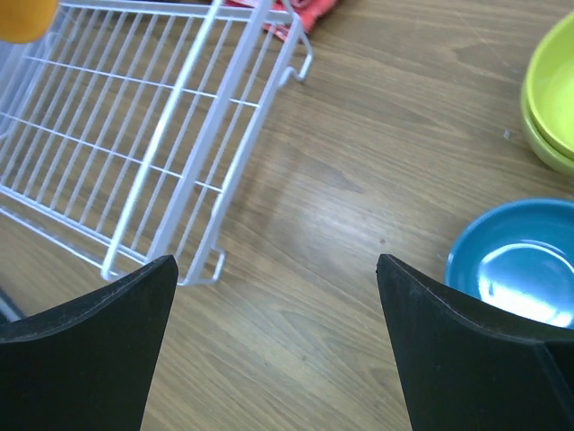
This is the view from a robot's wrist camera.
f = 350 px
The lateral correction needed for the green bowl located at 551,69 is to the right.
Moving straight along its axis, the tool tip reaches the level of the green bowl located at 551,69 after 14.0 cm.
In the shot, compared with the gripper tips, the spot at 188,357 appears lower.
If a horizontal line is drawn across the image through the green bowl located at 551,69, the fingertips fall below it.
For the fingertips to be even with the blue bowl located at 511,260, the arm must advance 5.8 cm.
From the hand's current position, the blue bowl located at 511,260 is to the right.
